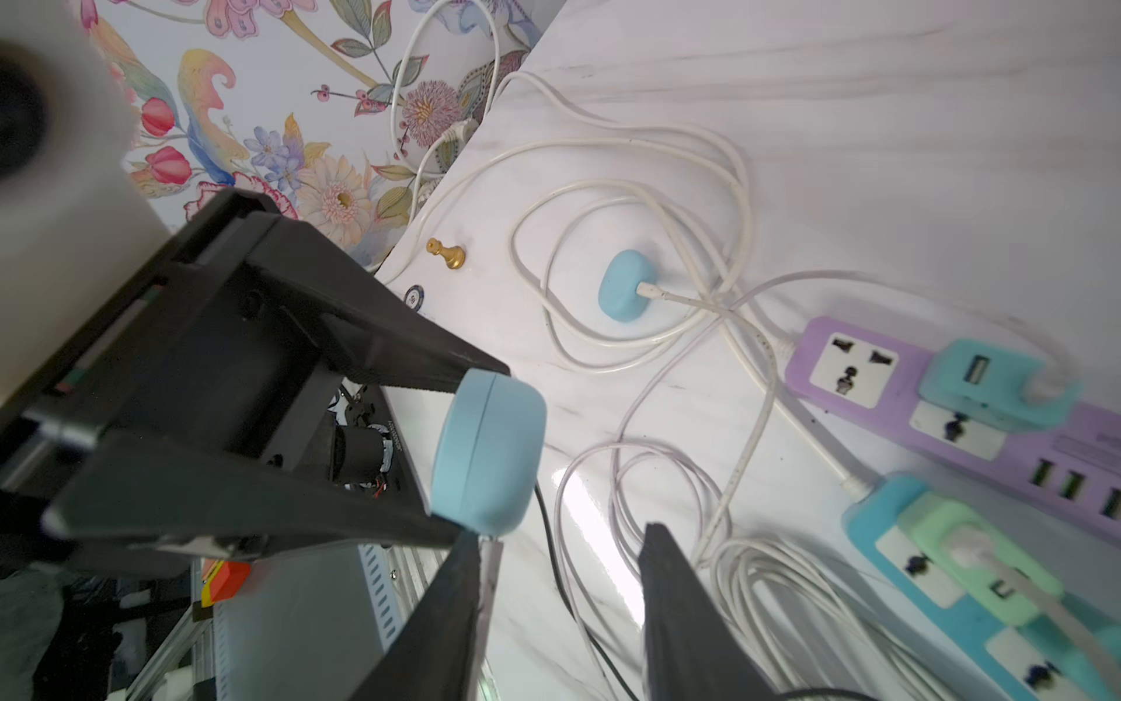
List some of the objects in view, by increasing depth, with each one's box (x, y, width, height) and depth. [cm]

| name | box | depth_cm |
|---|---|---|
| green plug adapter | [897, 491, 167, 135] | 17.2 |
| teal plug adapter | [919, 339, 162, 94] | 17.3 |
| gold chess pawn | [426, 238, 39, 31] | 49.4 |

